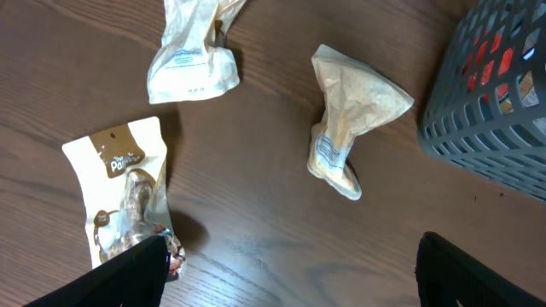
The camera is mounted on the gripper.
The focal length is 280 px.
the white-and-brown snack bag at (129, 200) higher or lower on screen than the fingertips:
higher
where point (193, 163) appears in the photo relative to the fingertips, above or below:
above
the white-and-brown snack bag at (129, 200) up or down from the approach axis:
down
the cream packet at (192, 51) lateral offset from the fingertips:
left 11 cm
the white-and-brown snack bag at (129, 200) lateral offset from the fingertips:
left 18 cm
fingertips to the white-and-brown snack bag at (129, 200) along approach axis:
21 cm
